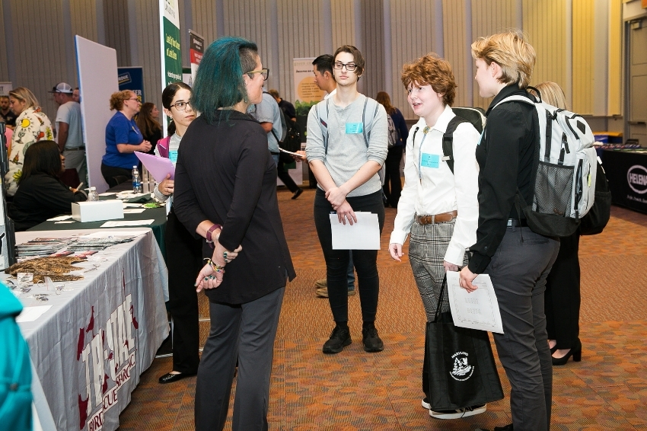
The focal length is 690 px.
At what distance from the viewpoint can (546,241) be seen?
216 cm

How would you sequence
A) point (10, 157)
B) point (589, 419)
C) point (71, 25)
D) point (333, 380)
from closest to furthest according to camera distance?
point (589, 419) < point (333, 380) < point (10, 157) < point (71, 25)

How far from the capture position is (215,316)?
2.22m

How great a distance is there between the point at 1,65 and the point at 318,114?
10.9 m

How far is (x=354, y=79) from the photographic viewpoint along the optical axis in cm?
347

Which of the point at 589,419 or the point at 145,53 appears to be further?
the point at 145,53

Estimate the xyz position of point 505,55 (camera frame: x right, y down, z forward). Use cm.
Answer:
(56, -49, 212)

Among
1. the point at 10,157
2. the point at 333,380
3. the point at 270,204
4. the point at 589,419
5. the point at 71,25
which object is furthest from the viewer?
the point at 71,25

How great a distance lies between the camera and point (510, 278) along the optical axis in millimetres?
2145

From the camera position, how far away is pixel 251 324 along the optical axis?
2154mm

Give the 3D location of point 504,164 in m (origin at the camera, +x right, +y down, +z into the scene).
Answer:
(0.53, -0.15, 2.04)

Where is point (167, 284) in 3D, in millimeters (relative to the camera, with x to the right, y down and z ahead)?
(-853, 376, 3770)

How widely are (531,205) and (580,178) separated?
6.5 inches

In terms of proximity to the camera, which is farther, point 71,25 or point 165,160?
point 71,25

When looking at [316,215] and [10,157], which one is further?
[10,157]

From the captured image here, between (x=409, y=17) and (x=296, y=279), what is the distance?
29.6ft

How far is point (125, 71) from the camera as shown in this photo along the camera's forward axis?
37.1 feet

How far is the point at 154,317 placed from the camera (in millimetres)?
3535

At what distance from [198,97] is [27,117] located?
4.98 metres

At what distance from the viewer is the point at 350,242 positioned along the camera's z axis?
3.41m

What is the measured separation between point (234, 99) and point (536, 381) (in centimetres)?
130

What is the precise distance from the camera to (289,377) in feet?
11.0

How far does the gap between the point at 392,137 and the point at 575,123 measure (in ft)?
21.7
